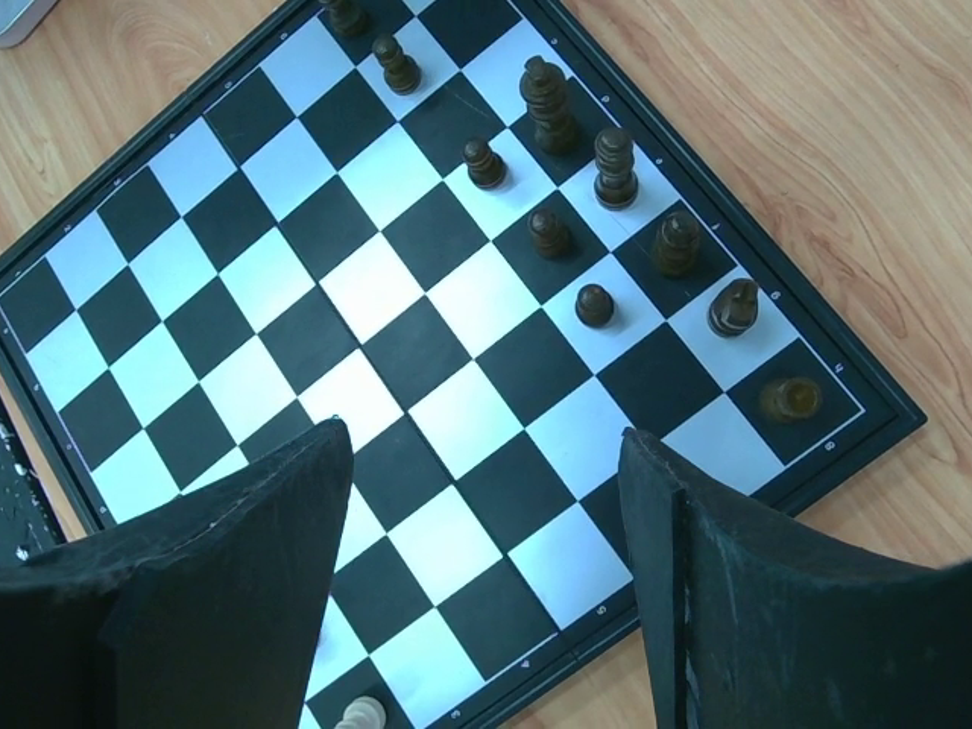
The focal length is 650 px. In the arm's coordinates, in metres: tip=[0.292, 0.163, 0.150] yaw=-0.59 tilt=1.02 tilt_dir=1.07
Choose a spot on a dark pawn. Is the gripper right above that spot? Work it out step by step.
Dark pawn: at (395, 61)
Where the gripper would land: (542, 442)
Error right in the image ≈ -0.057 m
Error up in the image ≈ 0.159 m
Image right, in the arm's axes = (cos(yaw), sin(yaw)) = (cos(-0.59), sin(-0.59)) = (0.831, -0.556)
Image up, in the arm's axes = (-sin(yaw), cos(yaw)) = (0.556, 0.831)
Move = error right × image right + error up × image up = -0.057 × (0.831, -0.556) + 0.159 × (0.556, 0.831) = (0.041, 0.164) m
Goal = tip + move = (0.292, 0.163) + (0.041, 0.164) = (0.333, 0.327) m
Length of the move = √(0.041² + 0.164²) = 0.169 m
Lined up (within 0.02 m)? 0.169 ≥ 0.02, so no
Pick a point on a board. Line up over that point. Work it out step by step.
Board: at (275, 280)
Where the gripper would land: (542, 442)
Error right in the image ≈ -0.120 m
Error up in the image ≈ 0.074 m
Image right, in the arm's axes = (cos(yaw), sin(yaw)) = (cos(-0.59), sin(-0.59)) = (0.831, -0.556)
Image up, in the arm's axes = (-sin(yaw), cos(yaw)) = (0.556, 0.831)
Move = error right × image right + error up × image up = -0.120 × (0.831, -0.556) + 0.074 × (0.556, 0.831) = (-0.059, 0.128) m
Goal = tip + move = (0.292, 0.163) + (-0.059, 0.128) = (0.233, 0.291) m
Length of the move = √((-0.059)² + 0.128²) = 0.141 m
Lined up before the move (within 0.02 m)? 0.141 ≥ 0.02, so no
